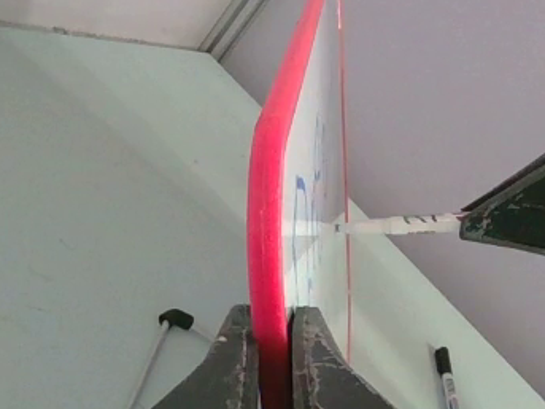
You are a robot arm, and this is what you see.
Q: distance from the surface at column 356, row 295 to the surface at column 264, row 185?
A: 57.3 cm
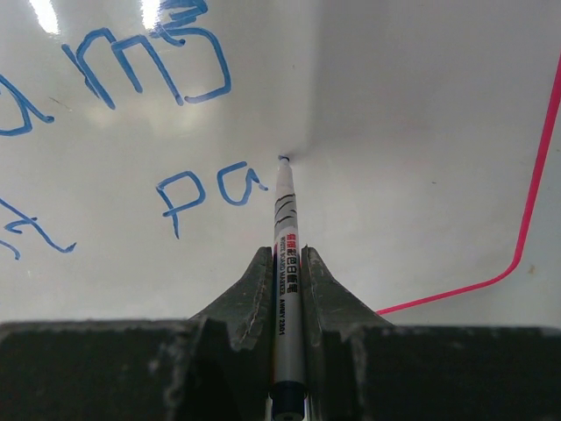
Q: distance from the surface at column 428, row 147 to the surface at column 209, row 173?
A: 11.9 cm
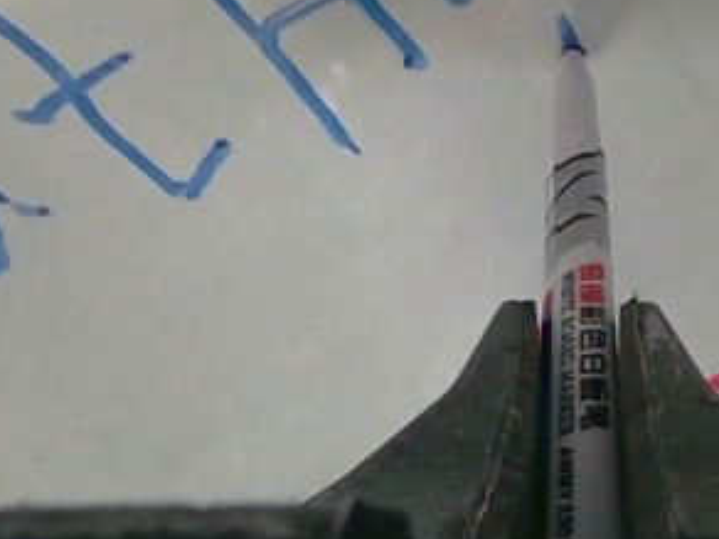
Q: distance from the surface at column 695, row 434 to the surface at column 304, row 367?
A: 15.7 cm
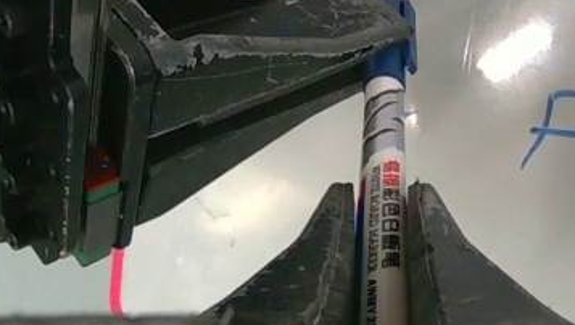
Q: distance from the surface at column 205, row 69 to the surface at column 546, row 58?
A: 21.6 cm
